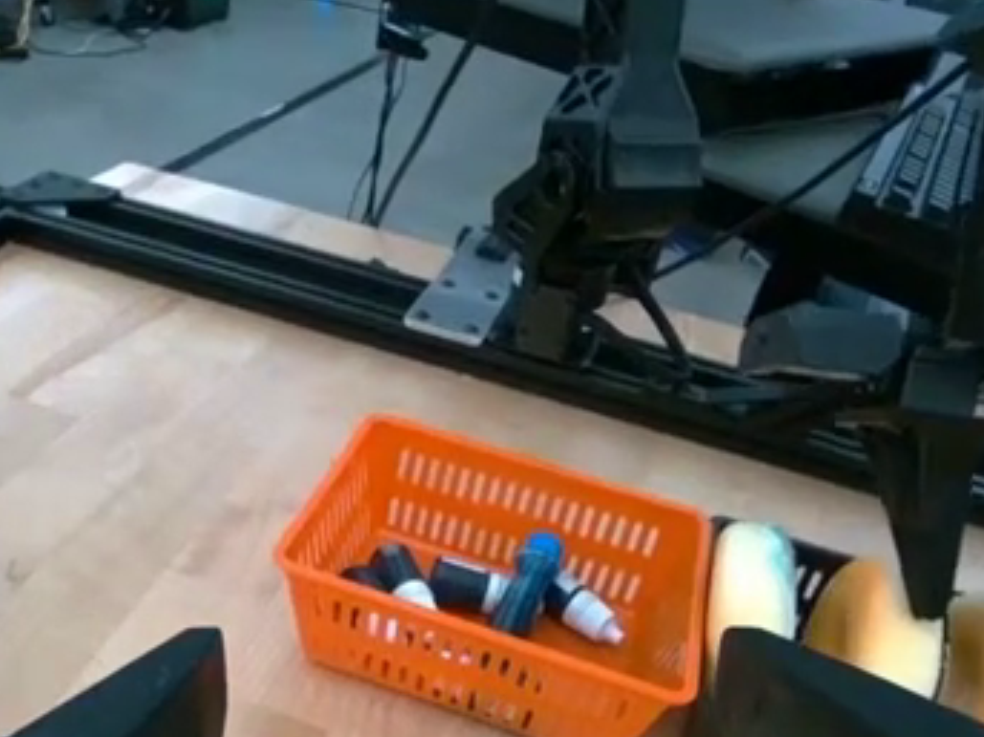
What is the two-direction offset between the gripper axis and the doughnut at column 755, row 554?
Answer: Right: 12.2 cm, down: 7.7 cm
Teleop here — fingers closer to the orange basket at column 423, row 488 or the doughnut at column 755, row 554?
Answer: The doughnut
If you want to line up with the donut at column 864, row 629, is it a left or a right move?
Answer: Right
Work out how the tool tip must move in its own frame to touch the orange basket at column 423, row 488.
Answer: Right: 0.7 cm, down: 8.4 cm, forward: 29.8 cm
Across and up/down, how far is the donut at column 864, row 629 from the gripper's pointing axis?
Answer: Right: 16.1 cm, down: 10.2 cm
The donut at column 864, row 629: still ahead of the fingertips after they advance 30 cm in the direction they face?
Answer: No
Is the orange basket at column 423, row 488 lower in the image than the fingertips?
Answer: No
